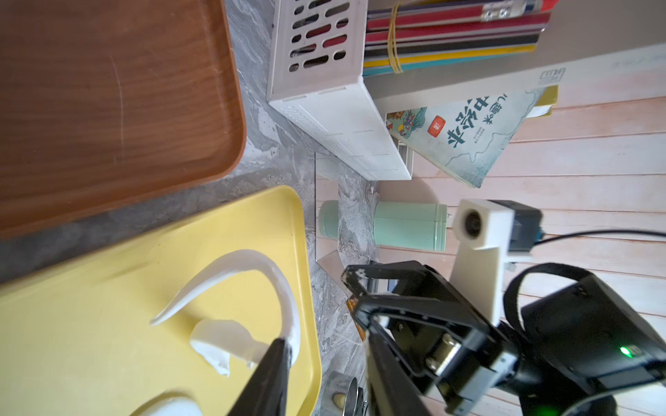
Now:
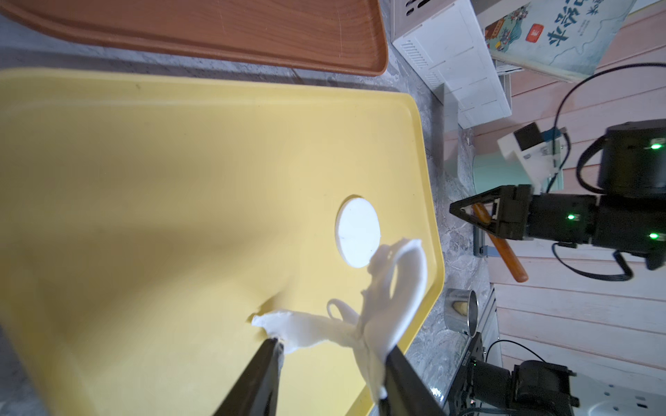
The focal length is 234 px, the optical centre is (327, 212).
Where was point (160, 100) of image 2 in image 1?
out of view
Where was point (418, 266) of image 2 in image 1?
moved
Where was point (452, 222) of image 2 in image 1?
[343, 294]
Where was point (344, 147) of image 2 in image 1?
[113, 342]
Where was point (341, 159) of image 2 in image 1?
[100, 373]
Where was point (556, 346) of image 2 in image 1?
hidden
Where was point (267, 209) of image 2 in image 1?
out of view
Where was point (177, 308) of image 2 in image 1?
out of view
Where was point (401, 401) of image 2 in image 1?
on the gripper
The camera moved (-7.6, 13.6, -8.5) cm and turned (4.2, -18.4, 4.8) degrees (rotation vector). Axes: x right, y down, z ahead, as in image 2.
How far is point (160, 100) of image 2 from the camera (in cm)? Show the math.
Match in image 1: out of view, so can't triangulate
Estimated depth ≈ 12.1 cm
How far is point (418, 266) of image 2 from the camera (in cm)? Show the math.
Match in image 1: it moved, so can't triangulate
Estimated depth ≈ 9.0 cm
